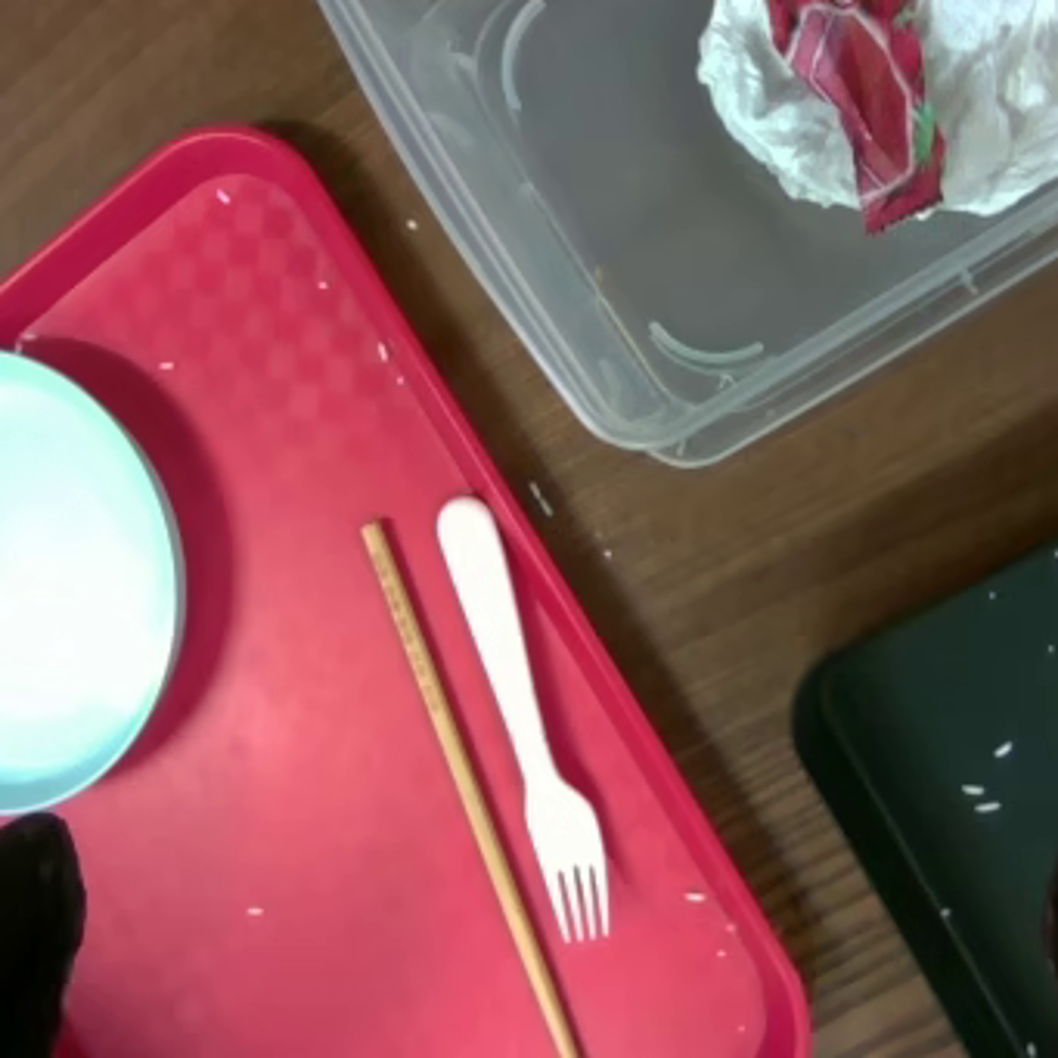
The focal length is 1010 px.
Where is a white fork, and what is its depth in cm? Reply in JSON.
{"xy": [566, 842], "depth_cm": 35.7}
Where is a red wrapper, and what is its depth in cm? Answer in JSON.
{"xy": [851, 1], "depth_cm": 29.6}
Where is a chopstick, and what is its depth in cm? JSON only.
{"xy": [373, 529], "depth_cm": 37.2}
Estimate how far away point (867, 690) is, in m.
0.337
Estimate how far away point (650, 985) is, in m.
0.357
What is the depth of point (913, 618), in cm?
32.8
